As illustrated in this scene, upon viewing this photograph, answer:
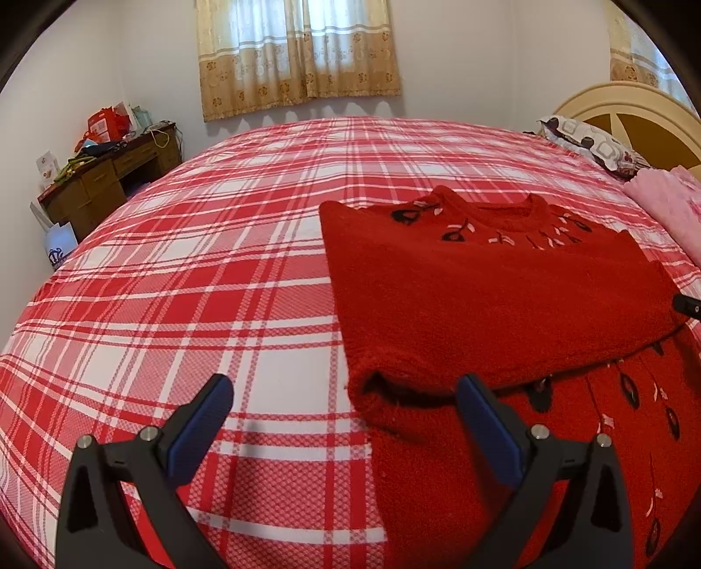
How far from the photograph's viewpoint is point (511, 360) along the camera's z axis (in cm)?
11.2

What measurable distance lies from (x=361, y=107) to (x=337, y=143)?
5.042ft

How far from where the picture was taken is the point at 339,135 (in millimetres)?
631

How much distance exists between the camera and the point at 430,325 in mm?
125

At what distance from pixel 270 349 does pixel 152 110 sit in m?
2.702

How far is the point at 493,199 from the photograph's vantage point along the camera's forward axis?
0.966ft

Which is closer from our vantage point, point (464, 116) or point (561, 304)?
point (561, 304)

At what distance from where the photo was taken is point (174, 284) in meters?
0.215

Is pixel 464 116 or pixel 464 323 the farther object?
pixel 464 116

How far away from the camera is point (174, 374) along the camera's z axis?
0.146 metres

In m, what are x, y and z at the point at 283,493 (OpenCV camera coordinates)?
(-0.027, 0.089, 0.096)

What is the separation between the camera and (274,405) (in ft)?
0.428

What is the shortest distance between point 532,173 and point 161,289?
0.621 metres

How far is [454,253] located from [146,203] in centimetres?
52.7

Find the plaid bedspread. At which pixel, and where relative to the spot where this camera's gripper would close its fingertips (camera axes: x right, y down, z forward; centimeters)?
(197, 272), offset (-13.7, -6.0, 9.6)

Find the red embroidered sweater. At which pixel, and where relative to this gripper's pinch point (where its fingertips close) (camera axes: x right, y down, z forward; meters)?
[495, 288], offset (0.096, -0.041, 0.018)

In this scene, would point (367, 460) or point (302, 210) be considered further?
point (302, 210)

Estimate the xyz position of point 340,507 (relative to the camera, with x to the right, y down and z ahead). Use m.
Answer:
(-0.001, 0.091, 0.090)

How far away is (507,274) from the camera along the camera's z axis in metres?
0.162
